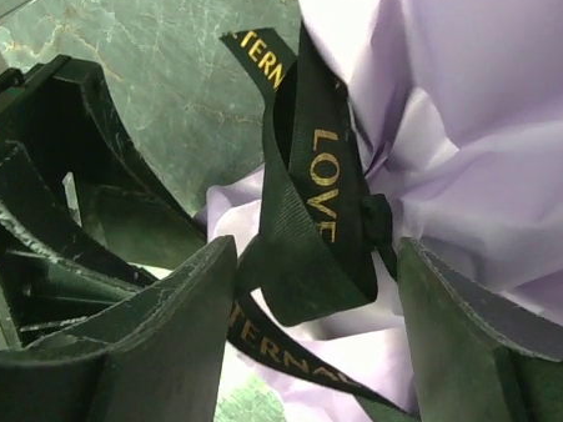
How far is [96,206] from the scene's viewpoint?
0.227m

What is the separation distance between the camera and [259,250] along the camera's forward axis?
0.152 metres

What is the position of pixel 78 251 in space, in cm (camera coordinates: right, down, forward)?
(-7.2, 1.4, 18.1)

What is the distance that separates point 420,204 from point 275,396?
163 millimetres

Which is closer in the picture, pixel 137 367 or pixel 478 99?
pixel 137 367

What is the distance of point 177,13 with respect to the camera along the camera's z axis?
259mm

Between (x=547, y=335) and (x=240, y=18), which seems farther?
(x=240, y=18)

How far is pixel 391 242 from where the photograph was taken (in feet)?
0.485

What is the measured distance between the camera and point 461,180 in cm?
13.3

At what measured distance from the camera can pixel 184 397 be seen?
10.0 cm

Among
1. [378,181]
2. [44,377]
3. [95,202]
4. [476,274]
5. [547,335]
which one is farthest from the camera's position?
[95,202]

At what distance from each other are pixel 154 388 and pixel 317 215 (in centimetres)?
7.1

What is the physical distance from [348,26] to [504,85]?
0.045 m

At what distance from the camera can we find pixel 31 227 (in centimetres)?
16.5

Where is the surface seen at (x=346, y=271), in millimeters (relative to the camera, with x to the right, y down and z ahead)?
(19, 17, 139)

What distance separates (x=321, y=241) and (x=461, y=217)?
0.128 feet

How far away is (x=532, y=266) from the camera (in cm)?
11.8

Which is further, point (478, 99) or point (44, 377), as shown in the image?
point (478, 99)

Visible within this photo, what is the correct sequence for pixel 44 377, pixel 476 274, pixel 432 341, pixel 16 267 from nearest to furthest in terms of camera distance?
1. pixel 44 377
2. pixel 432 341
3. pixel 476 274
4. pixel 16 267

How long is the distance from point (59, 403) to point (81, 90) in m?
0.168

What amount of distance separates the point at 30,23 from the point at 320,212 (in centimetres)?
31.4

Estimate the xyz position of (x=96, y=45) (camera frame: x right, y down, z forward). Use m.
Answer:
(-0.115, -0.103, 0.308)

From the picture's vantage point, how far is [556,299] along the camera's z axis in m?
0.132
